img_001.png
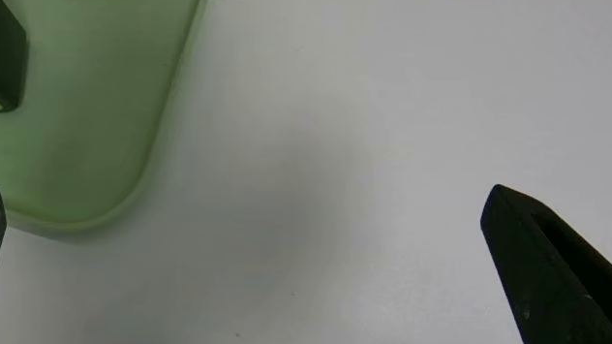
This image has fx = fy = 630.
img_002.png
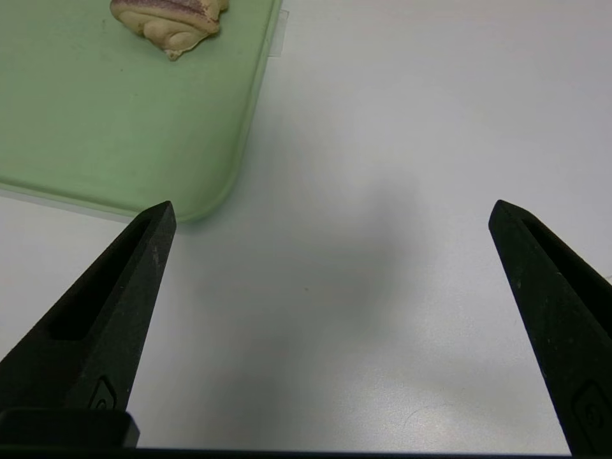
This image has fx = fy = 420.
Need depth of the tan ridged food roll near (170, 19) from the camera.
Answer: Approximately 21.4 centimetres.
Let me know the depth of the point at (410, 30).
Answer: That's 23.8 centimetres.
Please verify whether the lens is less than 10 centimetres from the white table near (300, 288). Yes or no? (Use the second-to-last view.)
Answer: no
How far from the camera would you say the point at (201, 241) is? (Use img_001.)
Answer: The depth is 24.0 centimetres.
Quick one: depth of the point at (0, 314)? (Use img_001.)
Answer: It's about 22.5 centimetres away.
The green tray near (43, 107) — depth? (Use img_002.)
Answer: It's roughly 24.1 centimetres from the lens.
